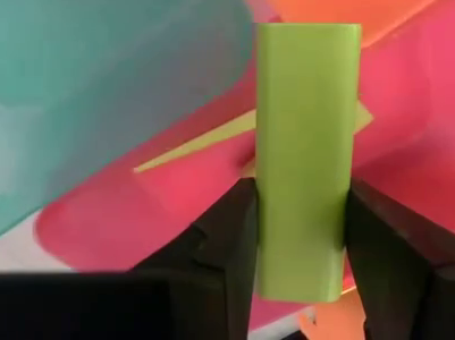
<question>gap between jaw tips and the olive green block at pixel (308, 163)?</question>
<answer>0.8 in</answer>
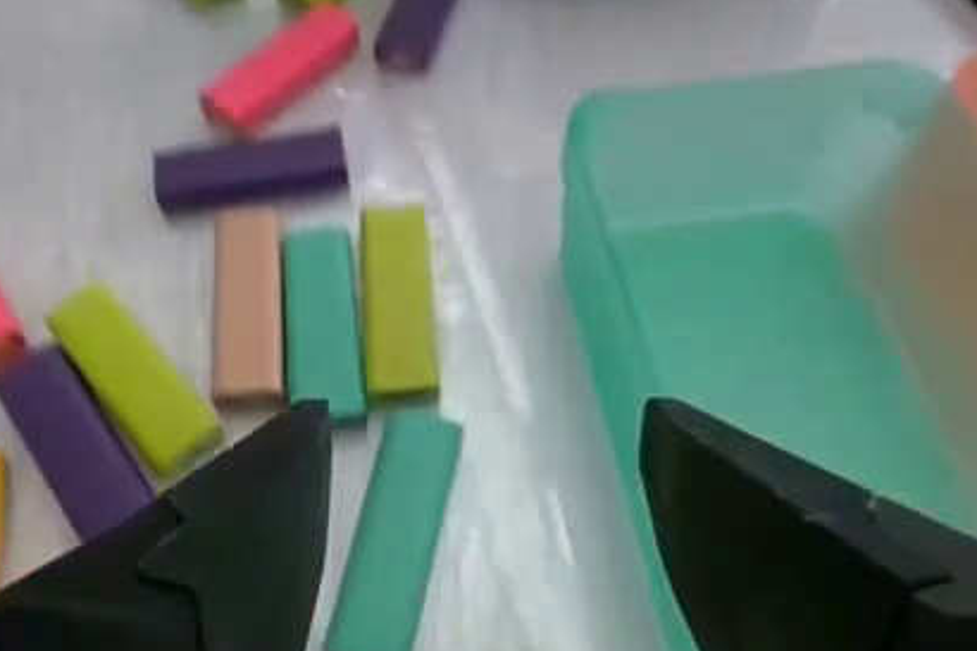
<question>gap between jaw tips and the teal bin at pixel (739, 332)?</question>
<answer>8.1 in</answer>
